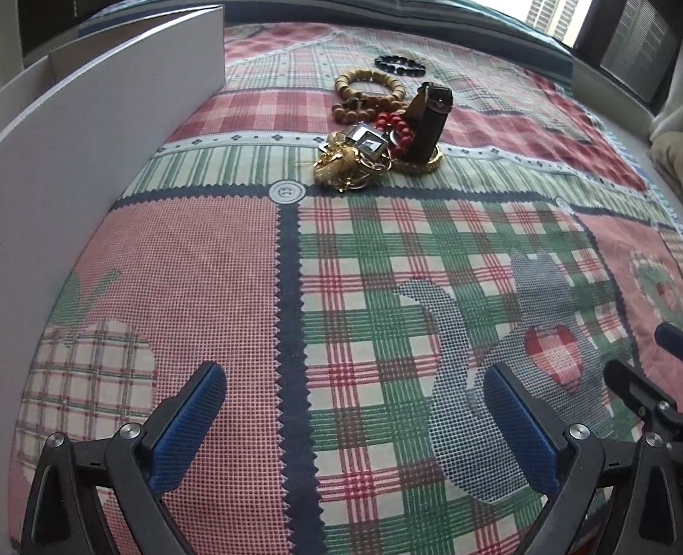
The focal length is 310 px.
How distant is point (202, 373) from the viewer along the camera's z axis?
96 mm

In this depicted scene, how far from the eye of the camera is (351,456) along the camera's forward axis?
0.11 metres

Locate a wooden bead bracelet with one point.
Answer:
(371, 90)

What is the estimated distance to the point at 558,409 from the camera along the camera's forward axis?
0.12m

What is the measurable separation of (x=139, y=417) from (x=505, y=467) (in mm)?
164

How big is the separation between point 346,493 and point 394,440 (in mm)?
30

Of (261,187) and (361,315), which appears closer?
(361,315)

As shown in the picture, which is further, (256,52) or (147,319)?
(256,52)

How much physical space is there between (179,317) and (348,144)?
0.520 ft

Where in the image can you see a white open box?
(80,145)

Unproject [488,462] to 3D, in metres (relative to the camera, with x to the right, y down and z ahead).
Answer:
(0.064, 0.082, 0.107)

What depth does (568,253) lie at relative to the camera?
0.19m

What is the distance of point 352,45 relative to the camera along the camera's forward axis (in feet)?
1.32

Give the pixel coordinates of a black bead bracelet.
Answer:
(401, 63)

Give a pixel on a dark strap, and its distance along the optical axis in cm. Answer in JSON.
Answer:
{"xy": [431, 118], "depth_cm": 18.5}

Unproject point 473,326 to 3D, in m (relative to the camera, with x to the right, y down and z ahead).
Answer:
(0.069, 0.026, 0.151)

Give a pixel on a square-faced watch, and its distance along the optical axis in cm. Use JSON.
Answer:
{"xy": [368, 141], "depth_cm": 20.7}

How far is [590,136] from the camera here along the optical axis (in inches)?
14.95

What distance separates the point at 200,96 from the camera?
246 millimetres

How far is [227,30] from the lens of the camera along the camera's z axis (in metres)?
0.41

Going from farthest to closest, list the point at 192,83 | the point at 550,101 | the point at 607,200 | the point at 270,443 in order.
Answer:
the point at 550,101
the point at 607,200
the point at 192,83
the point at 270,443

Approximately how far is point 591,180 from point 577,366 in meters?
0.28
